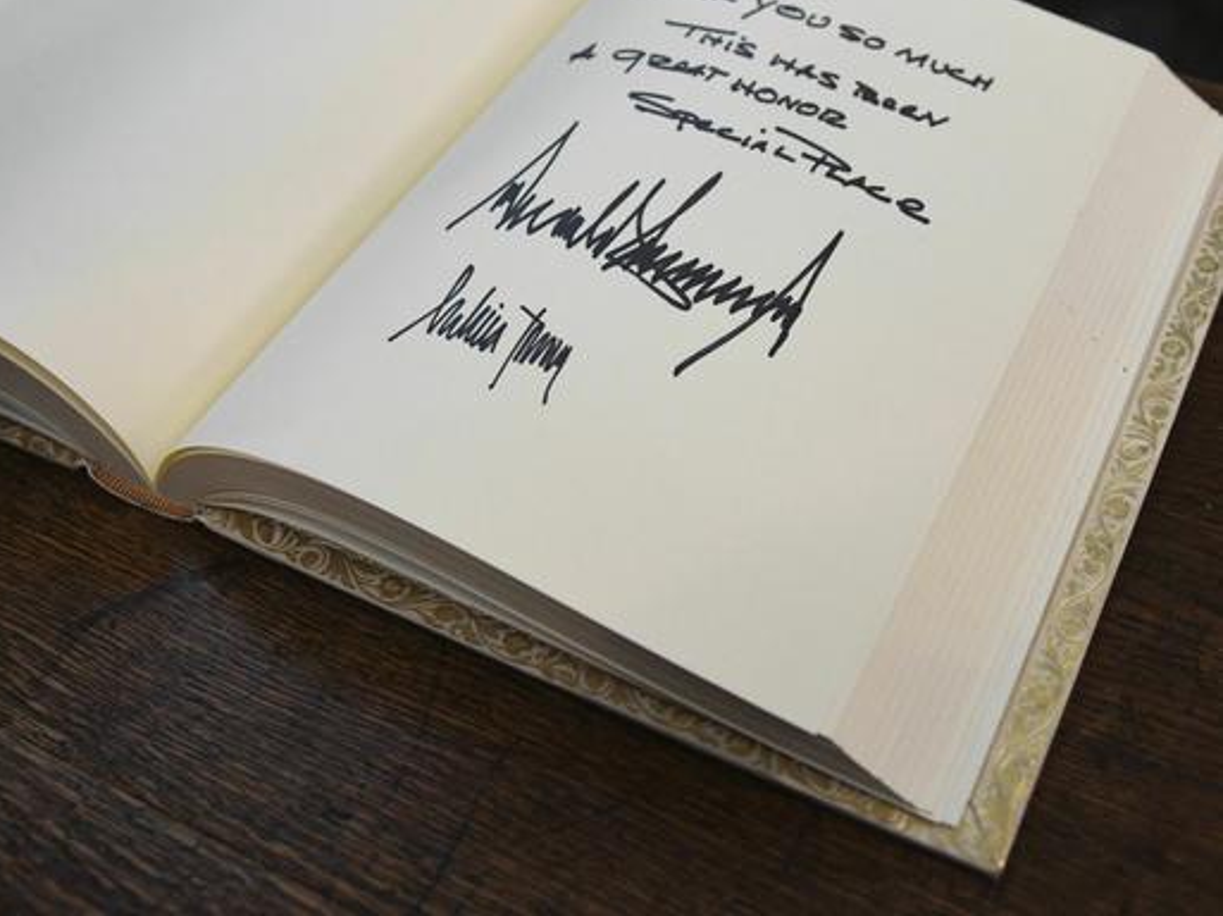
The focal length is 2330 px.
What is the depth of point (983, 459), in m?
0.822
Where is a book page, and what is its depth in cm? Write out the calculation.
Pixel: (709, 301)
Edges: (416, 523), (1059, 22)
Size in pixels = sqrt((1059 - 416)**2 + (523 - 22)**2) = 815 px
Real size ~ 30.0 cm
Depth = focal length * real size / size in pixels = 2330 * 30.0 / 815 = 85.8 cm
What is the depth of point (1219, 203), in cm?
93.7
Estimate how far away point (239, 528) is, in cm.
88.1
